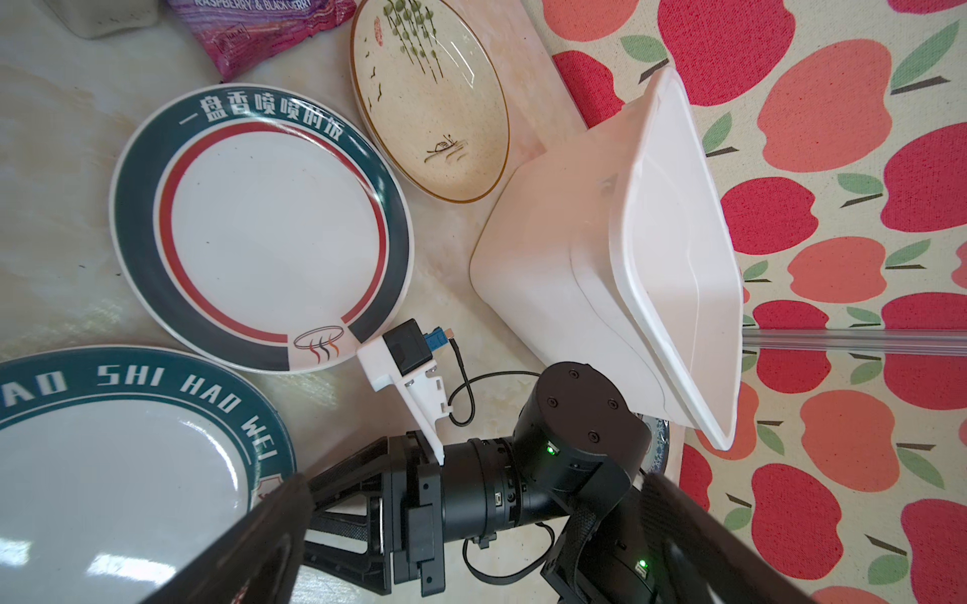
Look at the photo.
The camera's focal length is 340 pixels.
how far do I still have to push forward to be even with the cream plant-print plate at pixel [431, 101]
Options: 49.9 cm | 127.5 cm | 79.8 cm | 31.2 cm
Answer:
31.2 cm
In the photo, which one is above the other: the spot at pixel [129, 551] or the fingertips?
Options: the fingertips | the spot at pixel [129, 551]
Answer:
the fingertips
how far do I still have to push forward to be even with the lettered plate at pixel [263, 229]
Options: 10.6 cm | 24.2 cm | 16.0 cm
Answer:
16.0 cm
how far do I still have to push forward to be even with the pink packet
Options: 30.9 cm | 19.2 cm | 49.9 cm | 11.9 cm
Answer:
19.2 cm
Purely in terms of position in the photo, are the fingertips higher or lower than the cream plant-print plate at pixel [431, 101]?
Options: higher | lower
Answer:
lower
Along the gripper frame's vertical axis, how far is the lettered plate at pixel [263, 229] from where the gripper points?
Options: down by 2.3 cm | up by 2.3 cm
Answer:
up by 2.3 cm
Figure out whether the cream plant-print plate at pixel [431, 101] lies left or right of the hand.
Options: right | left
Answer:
left
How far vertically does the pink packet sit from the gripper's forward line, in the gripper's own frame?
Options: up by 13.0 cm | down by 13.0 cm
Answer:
up by 13.0 cm
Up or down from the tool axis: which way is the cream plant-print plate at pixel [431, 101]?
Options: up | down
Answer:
up
